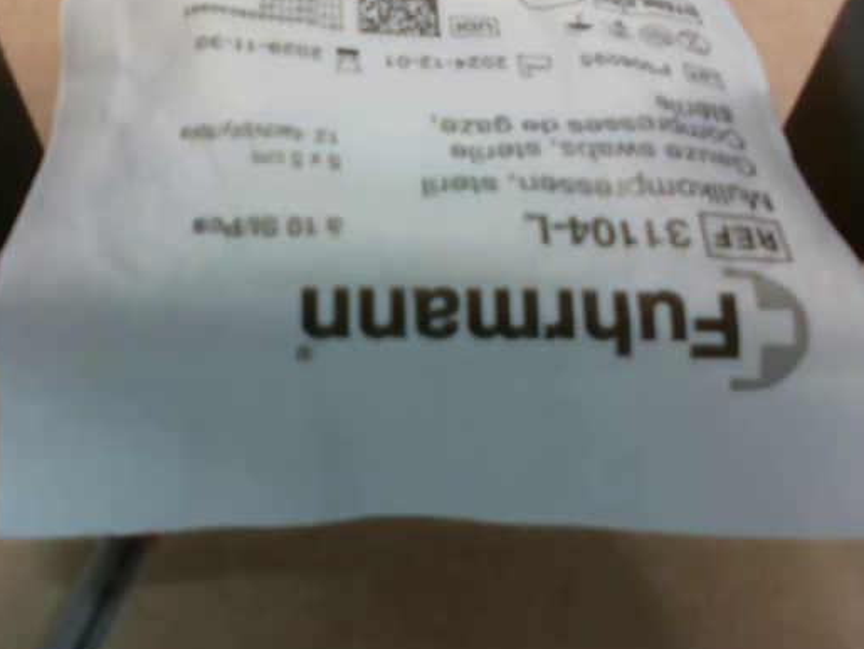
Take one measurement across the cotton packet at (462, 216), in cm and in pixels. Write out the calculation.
Actual span ~ 7.0 cm
Endpoints: (21, 216), (824, 216)
Span in pixels = 824 - 21 = 803 px
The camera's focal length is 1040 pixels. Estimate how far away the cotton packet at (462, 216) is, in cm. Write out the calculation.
Distance = focal length * actual span / span in pixels = 1040 * 7.0 / 803 = 9.1 cm
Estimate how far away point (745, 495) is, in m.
0.083
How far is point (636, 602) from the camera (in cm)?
9.7
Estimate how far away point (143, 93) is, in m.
0.094
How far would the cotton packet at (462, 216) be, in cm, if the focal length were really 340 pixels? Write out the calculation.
Distance = focal length * actual span / span in pixels = 340 * 7.0 / 803 = 3.0 cm
